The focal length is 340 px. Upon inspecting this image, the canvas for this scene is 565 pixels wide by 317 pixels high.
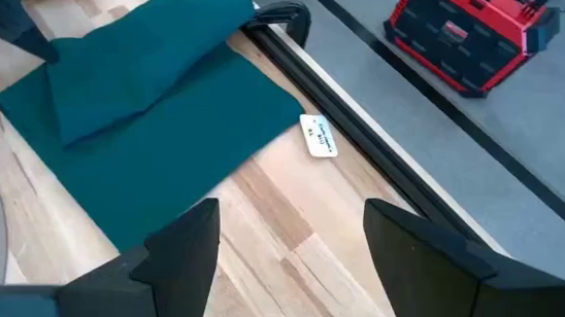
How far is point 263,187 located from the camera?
1.078 ft

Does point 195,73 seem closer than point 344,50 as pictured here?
Yes

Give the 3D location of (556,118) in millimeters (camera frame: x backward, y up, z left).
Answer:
(-1567, 180, -1238)

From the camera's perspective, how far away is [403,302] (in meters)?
0.085

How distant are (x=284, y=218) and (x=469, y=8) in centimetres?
130.7

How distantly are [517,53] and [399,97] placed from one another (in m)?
0.431

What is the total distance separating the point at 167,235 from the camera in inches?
2.97

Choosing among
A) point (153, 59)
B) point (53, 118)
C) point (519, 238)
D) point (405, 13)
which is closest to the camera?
point (53, 118)

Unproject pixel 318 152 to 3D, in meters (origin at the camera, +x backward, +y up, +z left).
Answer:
(-0.352, 0.006, -0.036)

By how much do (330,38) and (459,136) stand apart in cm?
71.3

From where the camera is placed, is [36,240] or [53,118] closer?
[36,240]

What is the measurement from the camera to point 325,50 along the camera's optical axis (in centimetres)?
153.8

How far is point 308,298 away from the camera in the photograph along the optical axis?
293 millimetres

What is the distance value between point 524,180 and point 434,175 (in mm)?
386

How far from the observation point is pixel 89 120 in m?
0.322

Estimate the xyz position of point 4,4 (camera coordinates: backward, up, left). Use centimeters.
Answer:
(-28.4, 13.9, 25.0)

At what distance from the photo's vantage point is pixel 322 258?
12.17 inches

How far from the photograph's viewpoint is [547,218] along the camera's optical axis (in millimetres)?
1339

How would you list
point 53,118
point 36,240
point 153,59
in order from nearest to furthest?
point 36,240 → point 53,118 → point 153,59

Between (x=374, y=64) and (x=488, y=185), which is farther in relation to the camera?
(x=374, y=64)

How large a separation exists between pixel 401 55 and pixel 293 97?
4.568 ft

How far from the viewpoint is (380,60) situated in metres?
1.562

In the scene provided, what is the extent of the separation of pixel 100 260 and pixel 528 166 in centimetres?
164.6
